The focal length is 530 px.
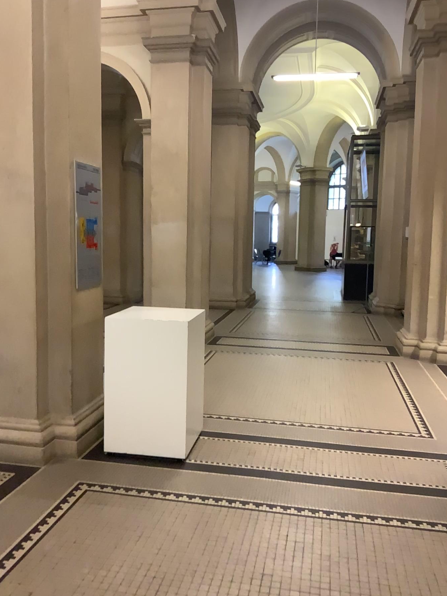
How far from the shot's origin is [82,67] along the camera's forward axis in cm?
369

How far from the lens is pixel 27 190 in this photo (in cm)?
360

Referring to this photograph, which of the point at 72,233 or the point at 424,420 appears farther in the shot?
the point at 424,420

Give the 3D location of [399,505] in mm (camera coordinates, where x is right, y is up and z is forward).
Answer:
(1039, -1222, 3191)

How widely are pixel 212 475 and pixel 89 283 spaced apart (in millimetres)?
1643

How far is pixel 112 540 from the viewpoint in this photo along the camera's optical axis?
9.06 feet

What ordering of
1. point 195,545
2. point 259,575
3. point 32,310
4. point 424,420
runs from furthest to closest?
point 424,420, point 32,310, point 195,545, point 259,575

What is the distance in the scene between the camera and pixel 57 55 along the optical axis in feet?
11.7

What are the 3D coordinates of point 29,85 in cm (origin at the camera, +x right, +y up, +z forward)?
(-128, 141, 350)

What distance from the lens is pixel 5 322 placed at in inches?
147

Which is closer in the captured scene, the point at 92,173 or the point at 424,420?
the point at 92,173

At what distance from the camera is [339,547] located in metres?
2.75

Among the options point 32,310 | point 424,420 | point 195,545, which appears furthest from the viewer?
point 424,420

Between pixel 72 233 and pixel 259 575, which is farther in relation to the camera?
pixel 72 233

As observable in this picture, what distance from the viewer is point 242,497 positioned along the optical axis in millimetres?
3238

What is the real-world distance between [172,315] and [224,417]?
127cm

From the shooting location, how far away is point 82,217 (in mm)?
3876

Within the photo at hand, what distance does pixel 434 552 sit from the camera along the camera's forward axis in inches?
107

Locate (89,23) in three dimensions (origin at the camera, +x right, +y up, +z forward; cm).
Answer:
(-93, 191, 366)

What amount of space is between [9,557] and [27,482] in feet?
2.53

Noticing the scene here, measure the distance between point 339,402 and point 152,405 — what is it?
78.6 inches

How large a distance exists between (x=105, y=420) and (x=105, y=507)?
838mm

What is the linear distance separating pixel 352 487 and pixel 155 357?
60.5 inches
